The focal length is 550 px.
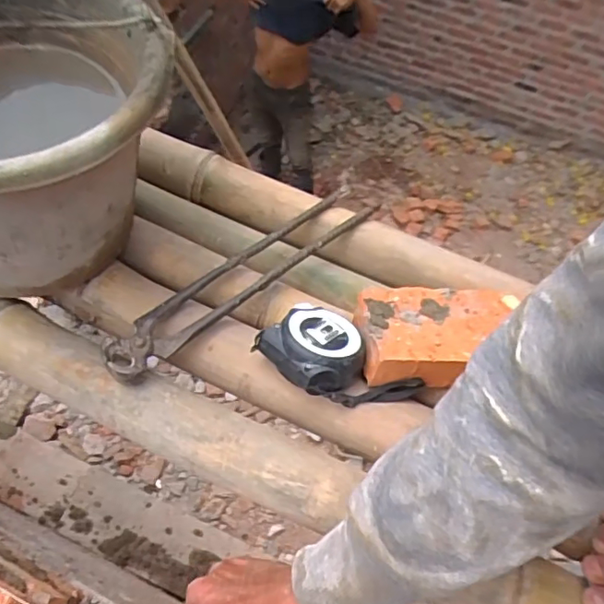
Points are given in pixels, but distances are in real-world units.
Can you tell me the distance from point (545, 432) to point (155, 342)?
0.313m

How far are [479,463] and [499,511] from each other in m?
0.028

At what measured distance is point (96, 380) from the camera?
457 millimetres

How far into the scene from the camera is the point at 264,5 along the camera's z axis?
2526mm

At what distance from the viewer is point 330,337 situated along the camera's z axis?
18.31 inches

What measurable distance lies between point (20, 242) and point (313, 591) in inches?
12.93

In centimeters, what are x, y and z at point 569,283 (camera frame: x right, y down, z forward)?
(14.0, -0.9, 30.1)

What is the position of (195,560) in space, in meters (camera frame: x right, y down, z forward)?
(-0.530, 1.280, 2.633)

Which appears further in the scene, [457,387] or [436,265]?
[436,265]

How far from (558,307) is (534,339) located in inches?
0.81

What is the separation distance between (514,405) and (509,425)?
12 mm

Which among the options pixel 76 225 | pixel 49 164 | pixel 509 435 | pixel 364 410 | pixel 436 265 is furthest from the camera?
pixel 436 265

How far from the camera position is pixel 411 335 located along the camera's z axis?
0.470 metres

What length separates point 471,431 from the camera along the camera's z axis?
1.022 ft

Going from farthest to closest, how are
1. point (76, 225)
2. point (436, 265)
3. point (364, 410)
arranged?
1. point (436, 265)
2. point (364, 410)
3. point (76, 225)

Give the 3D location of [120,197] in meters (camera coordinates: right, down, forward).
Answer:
(-0.155, -0.088, 0.464)

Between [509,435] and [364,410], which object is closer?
[509,435]

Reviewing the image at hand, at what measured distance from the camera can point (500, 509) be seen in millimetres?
306

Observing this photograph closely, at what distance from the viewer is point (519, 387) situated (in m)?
0.299

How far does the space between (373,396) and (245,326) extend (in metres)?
0.134

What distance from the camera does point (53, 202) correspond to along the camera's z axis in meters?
0.388

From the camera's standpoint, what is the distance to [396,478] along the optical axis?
13.84 inches

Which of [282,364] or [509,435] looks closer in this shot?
[509,435]
